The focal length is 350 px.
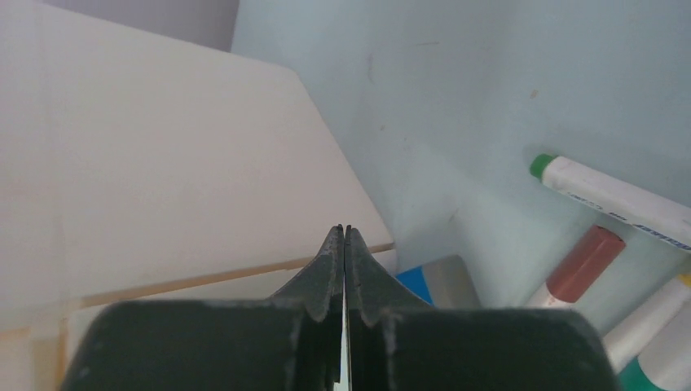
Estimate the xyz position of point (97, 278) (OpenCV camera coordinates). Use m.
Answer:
(-0.087, 0.029, 0.121)

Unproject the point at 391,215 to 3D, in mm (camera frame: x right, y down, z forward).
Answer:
(25, 12, 205)

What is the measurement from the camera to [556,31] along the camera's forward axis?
0.460 feet

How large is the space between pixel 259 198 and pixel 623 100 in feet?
0.514

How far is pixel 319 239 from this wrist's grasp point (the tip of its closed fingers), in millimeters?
33

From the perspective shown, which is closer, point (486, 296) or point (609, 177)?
point (609, 177)

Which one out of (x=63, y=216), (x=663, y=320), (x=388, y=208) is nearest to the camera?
(x=663, y=320)

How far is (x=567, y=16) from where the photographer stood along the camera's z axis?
13.7 cm

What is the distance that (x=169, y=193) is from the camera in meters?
0.154

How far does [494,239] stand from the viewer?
161 mm

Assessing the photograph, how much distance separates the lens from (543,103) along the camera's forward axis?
5.69 inches

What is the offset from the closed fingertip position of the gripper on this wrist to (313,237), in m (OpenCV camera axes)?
(-0.016, 0.004, 0.028)

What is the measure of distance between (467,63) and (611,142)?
2.83 inches

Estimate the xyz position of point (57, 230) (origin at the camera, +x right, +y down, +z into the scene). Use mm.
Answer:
(-104, 13, 124)

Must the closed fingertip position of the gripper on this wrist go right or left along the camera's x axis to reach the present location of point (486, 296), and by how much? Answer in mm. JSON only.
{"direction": "right", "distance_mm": 66}

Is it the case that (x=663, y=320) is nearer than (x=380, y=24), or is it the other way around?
(x=663, y=320)

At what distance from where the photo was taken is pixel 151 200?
147 mm

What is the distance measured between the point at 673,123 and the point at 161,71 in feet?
0.766

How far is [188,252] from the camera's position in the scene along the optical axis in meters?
0.142

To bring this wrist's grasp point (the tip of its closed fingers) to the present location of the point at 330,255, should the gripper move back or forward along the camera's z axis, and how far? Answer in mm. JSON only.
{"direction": "back", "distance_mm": 41}

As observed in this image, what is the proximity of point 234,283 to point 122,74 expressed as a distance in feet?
0.420

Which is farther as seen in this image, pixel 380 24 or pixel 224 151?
pixel 380 24

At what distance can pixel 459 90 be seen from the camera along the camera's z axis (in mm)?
172

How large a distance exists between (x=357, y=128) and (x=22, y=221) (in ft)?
0.543

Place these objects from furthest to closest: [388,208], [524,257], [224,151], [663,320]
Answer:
[388,208], [224,151], [524,257], [663,320]

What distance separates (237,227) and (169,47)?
0.430 feet

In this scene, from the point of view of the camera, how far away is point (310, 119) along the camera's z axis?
24.0cm
